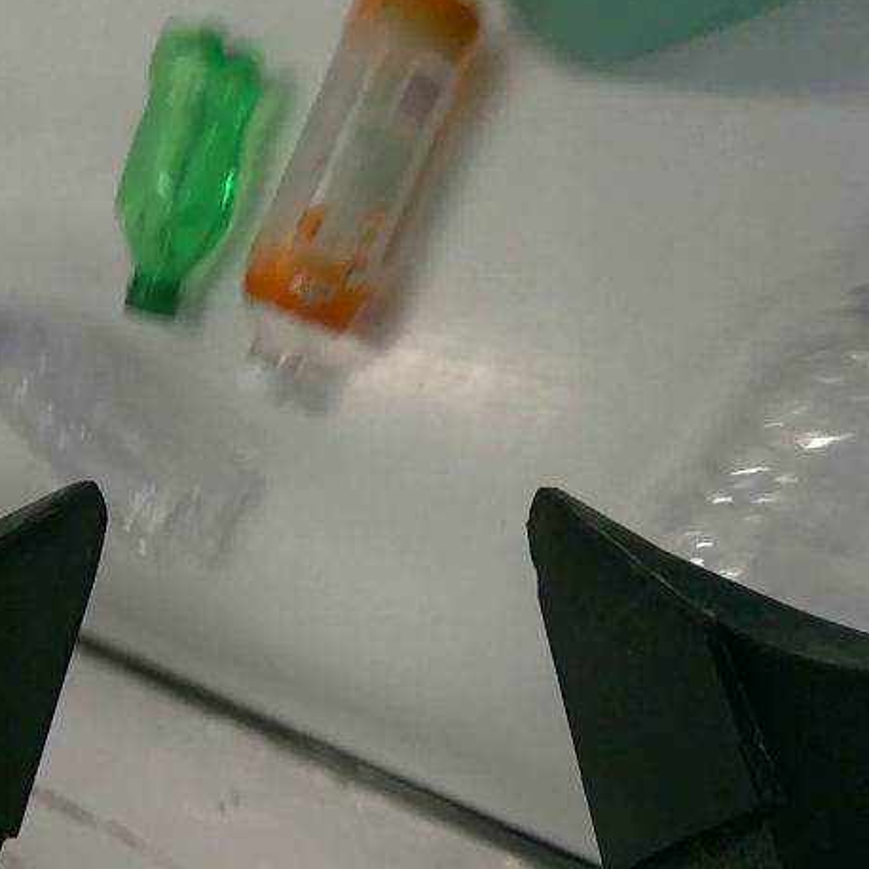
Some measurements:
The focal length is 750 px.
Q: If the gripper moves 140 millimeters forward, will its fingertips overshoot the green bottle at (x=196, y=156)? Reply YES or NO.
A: NO
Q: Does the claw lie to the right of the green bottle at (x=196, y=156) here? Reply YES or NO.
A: YES
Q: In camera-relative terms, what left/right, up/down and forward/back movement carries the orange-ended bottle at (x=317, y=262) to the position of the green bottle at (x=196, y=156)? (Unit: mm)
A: 68 millimeters to the left, 70 millimeters up, 58 millimeters forward
